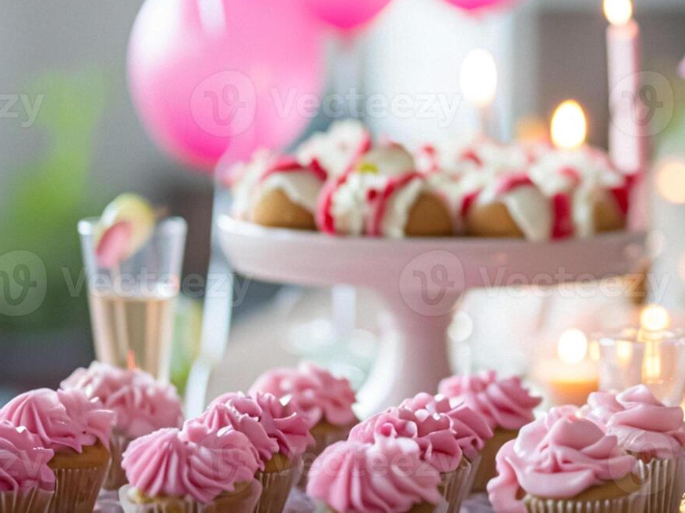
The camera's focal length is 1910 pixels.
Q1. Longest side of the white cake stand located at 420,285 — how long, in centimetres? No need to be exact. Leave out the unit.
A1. 28

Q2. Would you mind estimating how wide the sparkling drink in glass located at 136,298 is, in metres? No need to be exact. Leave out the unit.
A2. 0.06

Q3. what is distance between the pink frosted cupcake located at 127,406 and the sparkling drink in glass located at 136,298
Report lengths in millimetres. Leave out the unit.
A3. 167

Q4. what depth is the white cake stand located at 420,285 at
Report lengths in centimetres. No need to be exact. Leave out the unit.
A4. 133

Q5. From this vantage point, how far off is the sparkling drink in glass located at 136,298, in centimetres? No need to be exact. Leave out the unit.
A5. 134

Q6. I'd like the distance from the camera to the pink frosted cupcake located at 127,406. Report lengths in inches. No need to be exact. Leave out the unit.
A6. 46

